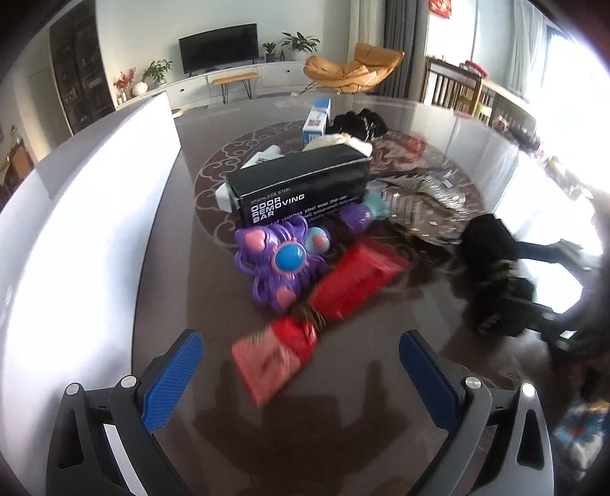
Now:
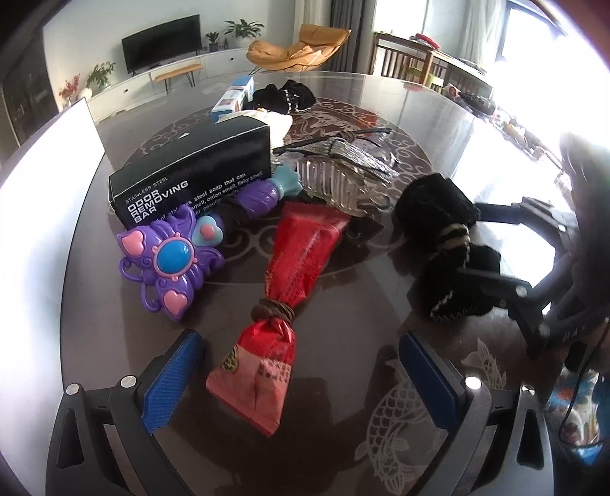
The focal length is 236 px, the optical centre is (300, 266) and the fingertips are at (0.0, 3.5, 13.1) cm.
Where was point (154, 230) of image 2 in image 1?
[274, 232]
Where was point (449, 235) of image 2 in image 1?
[497, 268]
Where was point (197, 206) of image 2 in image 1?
[305, 217]
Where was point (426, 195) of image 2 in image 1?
[484, 233]
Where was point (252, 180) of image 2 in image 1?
[350, 202]
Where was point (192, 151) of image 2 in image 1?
[313, 170]
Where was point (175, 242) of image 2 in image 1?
[292, 246]
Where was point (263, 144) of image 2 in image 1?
[364, 173]
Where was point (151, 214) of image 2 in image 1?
[268, 217]
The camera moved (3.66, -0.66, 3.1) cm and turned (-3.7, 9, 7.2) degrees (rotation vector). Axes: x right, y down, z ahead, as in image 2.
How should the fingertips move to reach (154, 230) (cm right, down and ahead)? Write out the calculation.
Match in image 1: (274, 232)
Lens distortion: too large to triangulate
Depth by eye ≈ 11.3 cm
Right of the camera ≈ -8.1 cm
Down from the camera ≈ -2.0 cm
Offset = (right, down, depth) - fingertips = (-8.1, -2.0, 11.3) - (0.0, 3.5, 13.1) = (-8.1, -5.5, -1.8) cm
Between the fingers? no
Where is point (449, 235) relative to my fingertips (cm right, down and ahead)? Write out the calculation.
Match in image 1: (497, 268)
Lens distortion: too large to triangulate
Depth by eye ≈ 13.1 cm
Right of the camera ≈ 9.7 cm
Down from the camera ≈ -2.0 cm
Offset = (right, down, depth) - fingertips = (9.7, -2.0, 13.1) - (0.0, 3.5, 13.1) = (9.7, -5.5, 0.0) cm
Between the fingers? no
